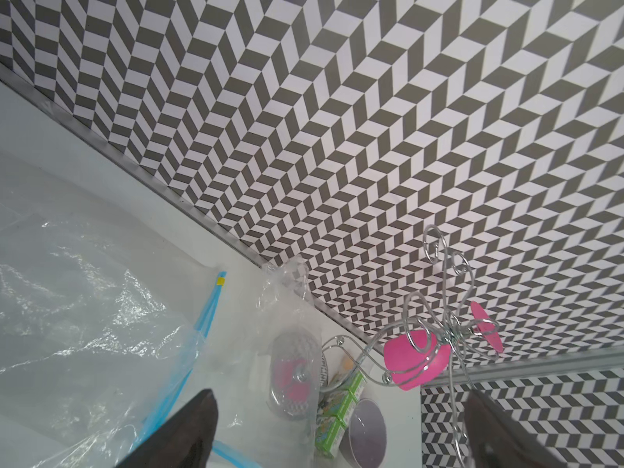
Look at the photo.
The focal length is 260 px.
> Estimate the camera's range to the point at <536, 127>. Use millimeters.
310 mm
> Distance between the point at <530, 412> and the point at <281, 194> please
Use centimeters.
75.0 cm
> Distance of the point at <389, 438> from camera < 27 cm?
no
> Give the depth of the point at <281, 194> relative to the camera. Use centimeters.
45.9 cm
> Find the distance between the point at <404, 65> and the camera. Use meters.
0.299 m
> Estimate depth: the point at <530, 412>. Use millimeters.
588 mm
